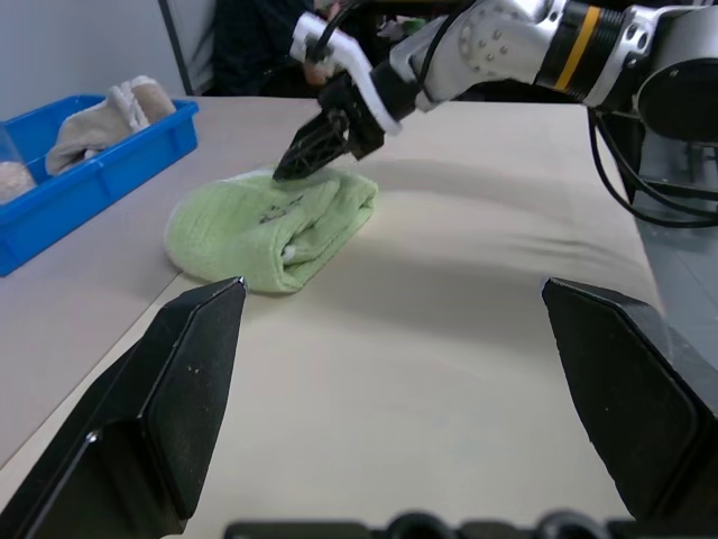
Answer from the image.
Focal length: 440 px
Between point 141,393 and the towel at 263,225, the nearer to the camera turns out to be point 141,393.
Point 416,463 sits 23.1cm from the camera.
A straight line from point 94,297 to point 121,198 would be 18.6cm long.
From the lens, point 358,273 is about 35.5cm away.
Of the two, point 121,198 and point 152,120, the farther is point 152,120.
From point 358,273 to the towel at 263,225 it is 8.5cm.
The z-distance from the camera to point 201,447 is 7.4cm.
